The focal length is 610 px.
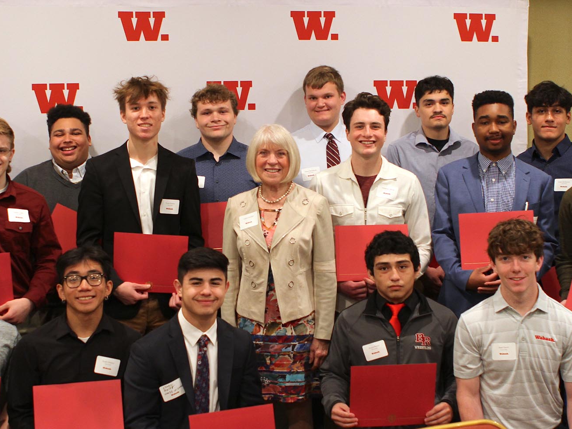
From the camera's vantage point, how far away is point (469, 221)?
139 inches

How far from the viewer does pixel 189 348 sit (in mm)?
2991

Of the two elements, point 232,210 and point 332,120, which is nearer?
point 232,210

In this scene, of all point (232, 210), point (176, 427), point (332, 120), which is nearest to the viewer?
point (176, 427)

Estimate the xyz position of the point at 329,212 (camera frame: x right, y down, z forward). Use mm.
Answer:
(246, -10, 3450)

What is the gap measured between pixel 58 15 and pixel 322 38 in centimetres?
204

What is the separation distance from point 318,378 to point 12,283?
1.75 m

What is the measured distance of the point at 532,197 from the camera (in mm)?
3749

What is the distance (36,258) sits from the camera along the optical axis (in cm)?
349

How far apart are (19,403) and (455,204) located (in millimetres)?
2669

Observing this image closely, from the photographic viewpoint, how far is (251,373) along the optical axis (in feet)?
10.1

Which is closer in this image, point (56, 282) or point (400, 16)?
point (56, 282)

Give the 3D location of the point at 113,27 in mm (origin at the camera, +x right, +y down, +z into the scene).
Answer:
(-1327, -1441, 4637)

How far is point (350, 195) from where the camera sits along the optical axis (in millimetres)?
3677

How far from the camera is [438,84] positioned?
4.40 meters

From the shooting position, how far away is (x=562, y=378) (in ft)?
9.82

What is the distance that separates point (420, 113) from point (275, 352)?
2.18m

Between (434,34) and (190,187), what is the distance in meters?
2.51

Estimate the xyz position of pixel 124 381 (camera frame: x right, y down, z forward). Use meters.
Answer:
(-0.82, 0.85, 3.05)

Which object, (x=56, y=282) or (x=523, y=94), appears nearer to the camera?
(x=56, y=282)

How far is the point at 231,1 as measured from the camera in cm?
473

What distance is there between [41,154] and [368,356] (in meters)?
3.04

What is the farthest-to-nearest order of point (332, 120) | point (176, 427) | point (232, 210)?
1. point (332, 120)
2. point (232, 210)
3. point (176, 427)
